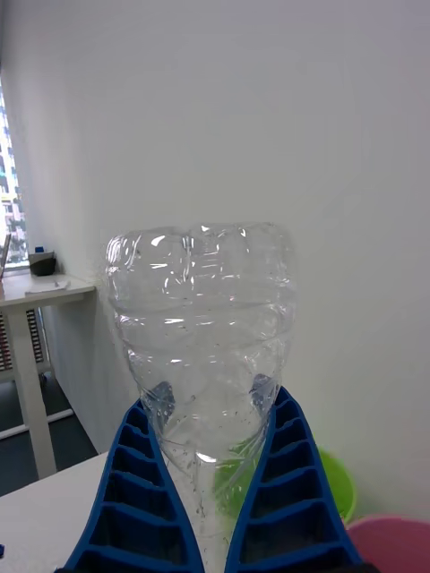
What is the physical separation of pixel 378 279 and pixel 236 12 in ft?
1.566

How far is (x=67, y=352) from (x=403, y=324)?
90.08 inches

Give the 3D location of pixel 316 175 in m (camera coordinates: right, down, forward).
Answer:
(0.144, -0.156, 0.479)

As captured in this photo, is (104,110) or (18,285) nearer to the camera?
(104,110)

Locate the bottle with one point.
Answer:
(202,359)

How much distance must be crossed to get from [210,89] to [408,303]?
0.506 metres

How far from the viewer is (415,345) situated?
398 mm

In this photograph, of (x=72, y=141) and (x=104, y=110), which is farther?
(x=72, y=141)

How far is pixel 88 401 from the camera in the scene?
208.2cm

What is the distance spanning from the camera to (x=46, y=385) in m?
3.210

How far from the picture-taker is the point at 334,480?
44.1 centimetres

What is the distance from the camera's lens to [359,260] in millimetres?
442

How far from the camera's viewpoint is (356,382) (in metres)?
0.472

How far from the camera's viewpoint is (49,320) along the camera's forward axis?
272.6cm

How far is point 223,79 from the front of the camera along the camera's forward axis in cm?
60.4

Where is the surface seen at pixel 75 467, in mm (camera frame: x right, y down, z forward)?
(-316, 416, 812)

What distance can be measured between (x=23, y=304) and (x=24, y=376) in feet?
0.984

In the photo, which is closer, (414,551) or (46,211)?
(414,551)
